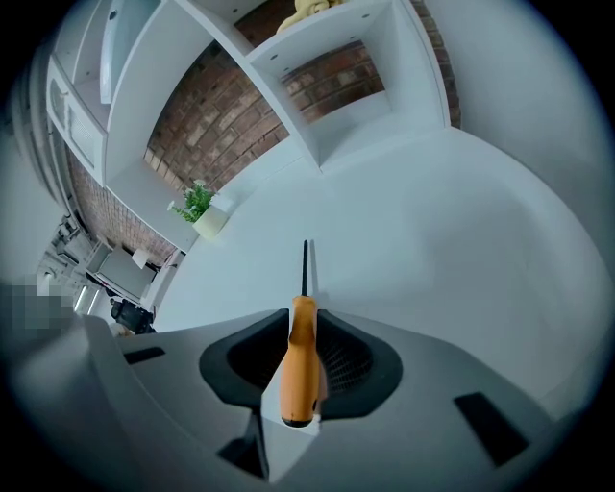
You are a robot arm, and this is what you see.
How far is the screwdriver at (299, 370) to the spot at pixel (385, 290) (millimetres)? No need to be exact. Use a full sentence. The straight-line distance between the screwdriver at (299, 370) and the spot at pixel (385, 290) is 92 mm.
what's the real distance the spot at pixel (306, 218) to the spot at pixel (381, 153)
Answer in millimetres. No need to be exact. Use a full sentence. Measured in 3D, the distance from the spot at pixel (306, 218) to the spot at pixel (381, 153) is 178 mm.
Looking at this photo, what's the depth of the spot at pixel (202, 175) (millimetres)? No need to be exact. Use a full sentence. From where the picture was taken, the spot at pixel (202, 175) is about 612 mm away.
What's nearer the camera in this picture, the spot at pixel (212, 230) or the screwdriver at (299, 370)? Use a full sentence. Of the spot at pixel (212, 230) and the screwdriver at (299, 370), nearest the camera position is the screwdriver at (299, 370).
At what distance from the camera does the spot at pixel (385, 290) appear (millimetres)? No need to be exact. Use a full sentence. The spot at pixel (385, 290) is at a depth of 104 mm.
